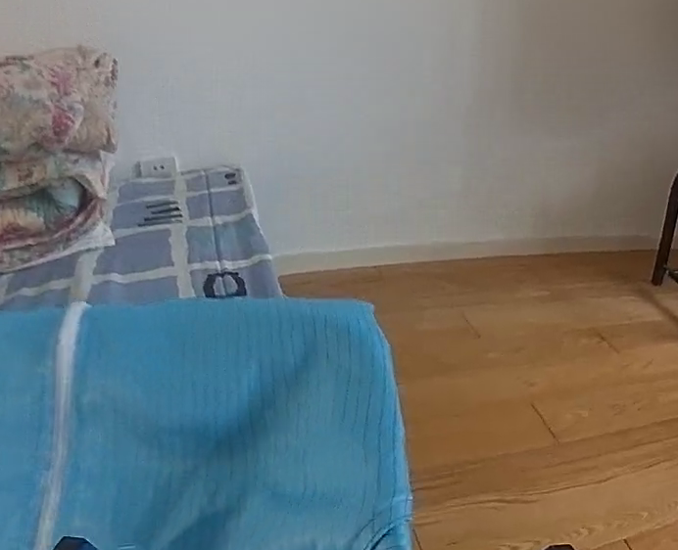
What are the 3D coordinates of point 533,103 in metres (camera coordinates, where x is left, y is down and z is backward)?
(-0.518, -0.472, -1.540)

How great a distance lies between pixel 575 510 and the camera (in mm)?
825

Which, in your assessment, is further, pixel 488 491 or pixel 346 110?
pixel 346 110

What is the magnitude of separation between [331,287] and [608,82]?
3.215ft

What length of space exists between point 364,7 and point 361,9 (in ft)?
0.036

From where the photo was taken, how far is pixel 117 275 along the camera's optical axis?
34.94 inches

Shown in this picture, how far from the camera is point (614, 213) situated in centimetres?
173.9

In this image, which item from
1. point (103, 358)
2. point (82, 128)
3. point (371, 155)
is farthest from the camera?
point (371, 155)

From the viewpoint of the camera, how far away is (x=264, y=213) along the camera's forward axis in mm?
1501

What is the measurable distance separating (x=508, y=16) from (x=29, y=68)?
1126 millimetres

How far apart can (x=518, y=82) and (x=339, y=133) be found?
1.633 ft

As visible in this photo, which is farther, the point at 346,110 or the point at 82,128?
the point at 346,110

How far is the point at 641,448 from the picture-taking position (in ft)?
3.109

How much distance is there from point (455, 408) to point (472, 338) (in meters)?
0.249

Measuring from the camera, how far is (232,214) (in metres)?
1.108

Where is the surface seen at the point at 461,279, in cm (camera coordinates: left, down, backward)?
(-30.6, 0.7, -150.4)

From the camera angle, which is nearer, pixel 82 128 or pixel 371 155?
pixel 82 128

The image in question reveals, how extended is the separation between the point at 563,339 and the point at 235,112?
0.898 m

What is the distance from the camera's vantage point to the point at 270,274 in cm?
88.3

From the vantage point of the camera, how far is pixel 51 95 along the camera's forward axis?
2.590 ft

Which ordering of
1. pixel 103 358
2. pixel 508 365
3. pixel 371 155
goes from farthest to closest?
pixel 371 155 > pixel 508 365 > pixel 103 358

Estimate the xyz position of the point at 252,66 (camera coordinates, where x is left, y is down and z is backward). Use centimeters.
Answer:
(19.3, -49.0, -134.9)

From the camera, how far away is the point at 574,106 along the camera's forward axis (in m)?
1.565
